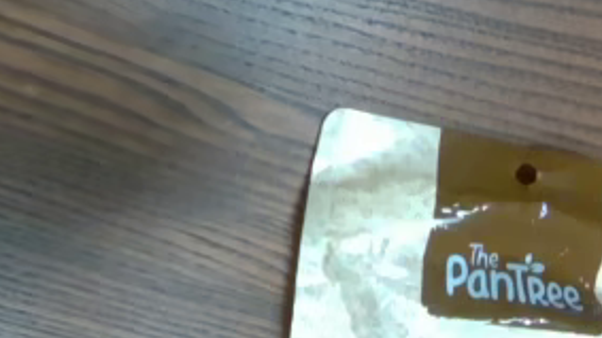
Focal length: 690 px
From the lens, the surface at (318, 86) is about 0.240 m away.
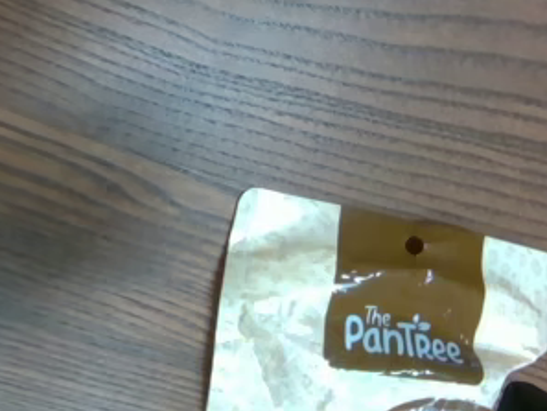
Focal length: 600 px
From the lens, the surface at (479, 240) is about 0.287 m away.
